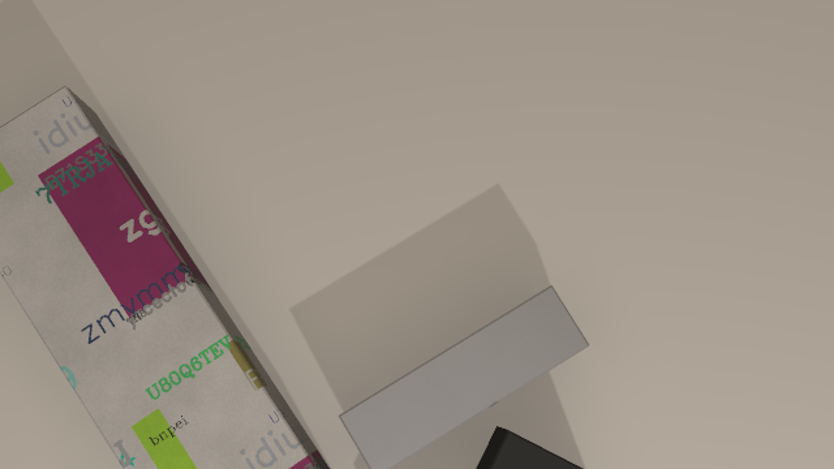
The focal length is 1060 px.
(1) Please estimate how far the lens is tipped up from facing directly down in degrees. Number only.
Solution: 9
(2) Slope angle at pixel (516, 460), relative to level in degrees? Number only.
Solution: 0
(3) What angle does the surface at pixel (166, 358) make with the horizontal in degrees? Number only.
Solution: 0
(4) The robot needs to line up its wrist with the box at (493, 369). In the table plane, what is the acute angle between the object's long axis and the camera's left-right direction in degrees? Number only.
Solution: 31
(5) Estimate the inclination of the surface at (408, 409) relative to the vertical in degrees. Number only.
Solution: 90
